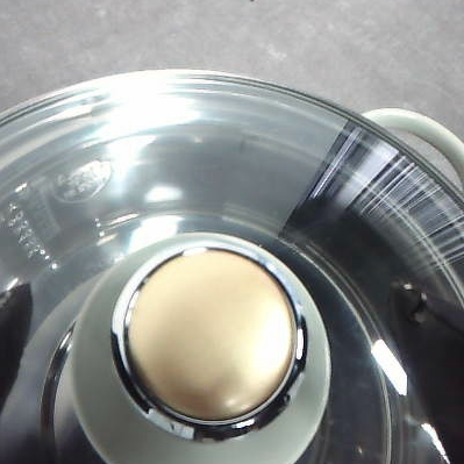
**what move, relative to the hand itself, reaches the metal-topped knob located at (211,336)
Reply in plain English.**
Getting the fingertips onto the metal-topped knob located at (211,336) requires moving 0.000 m to the left, 0.004 m down and 0.010 m back.

